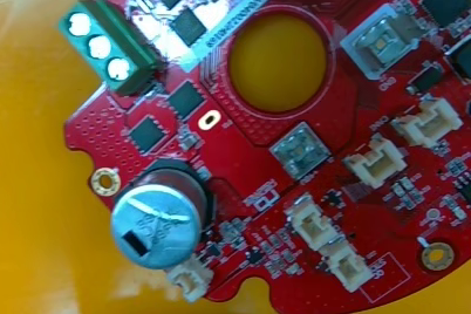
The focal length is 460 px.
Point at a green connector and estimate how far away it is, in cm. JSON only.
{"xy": [118, 52], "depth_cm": 7.7}
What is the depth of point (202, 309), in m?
0.115
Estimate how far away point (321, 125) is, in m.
0.089
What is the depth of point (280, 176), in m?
0.092
